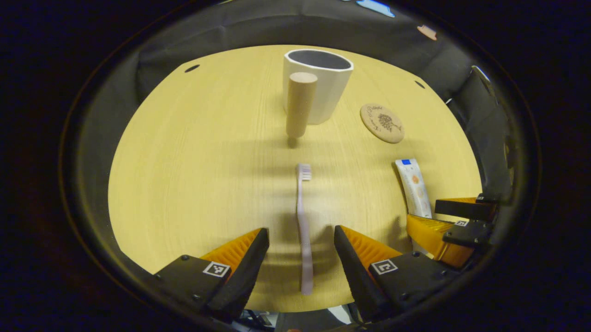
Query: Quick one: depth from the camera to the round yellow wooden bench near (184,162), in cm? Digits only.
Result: 17.9
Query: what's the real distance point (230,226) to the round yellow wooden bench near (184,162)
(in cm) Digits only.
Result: 13.2
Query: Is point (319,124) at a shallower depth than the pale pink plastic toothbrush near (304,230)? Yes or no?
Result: no
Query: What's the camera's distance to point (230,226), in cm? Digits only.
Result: 14.9
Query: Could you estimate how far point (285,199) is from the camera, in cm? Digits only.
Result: 16.8
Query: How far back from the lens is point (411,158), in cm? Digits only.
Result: 20.7
